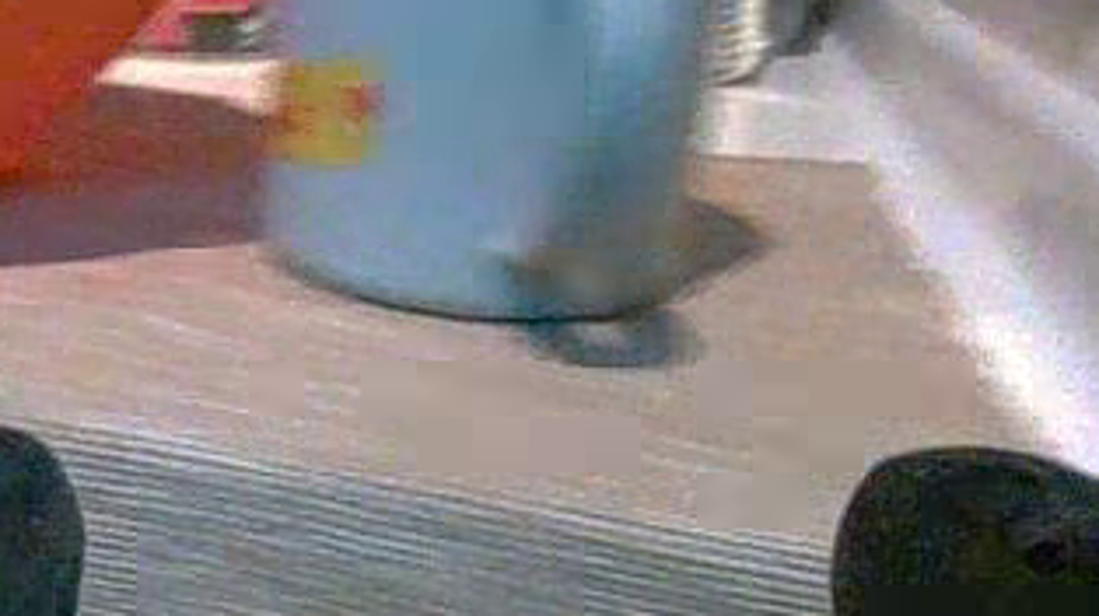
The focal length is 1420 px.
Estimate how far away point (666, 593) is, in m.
0.169
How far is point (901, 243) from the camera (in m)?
0.292
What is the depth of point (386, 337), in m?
0.222
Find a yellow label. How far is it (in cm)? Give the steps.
Position in the image: (334, 99)
Endpoints: (329, 61), (329, 162)
Span in the image = 162 - 61 = 101 px
Actual span: about 1.6 cm
Distance from the camera = focal length * actual span / span in the image = 1420 * 1.6 / 101 = 22.5 cm
